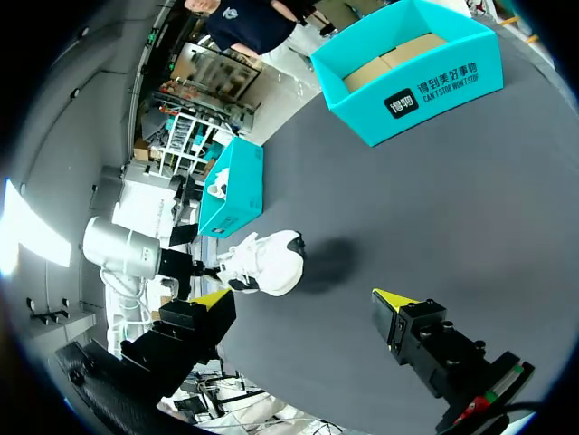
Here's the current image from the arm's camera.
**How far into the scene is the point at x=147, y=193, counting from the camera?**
131.7 inches

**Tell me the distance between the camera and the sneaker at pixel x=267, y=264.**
11.8 inches

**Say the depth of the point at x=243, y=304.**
25.8 inches

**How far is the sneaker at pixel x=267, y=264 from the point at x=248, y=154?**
20.5 inches

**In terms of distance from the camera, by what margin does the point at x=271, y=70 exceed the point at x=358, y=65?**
114.4 inches

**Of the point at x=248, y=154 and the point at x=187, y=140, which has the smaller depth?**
The point at x=248, y=154

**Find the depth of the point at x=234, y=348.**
26.9 inches

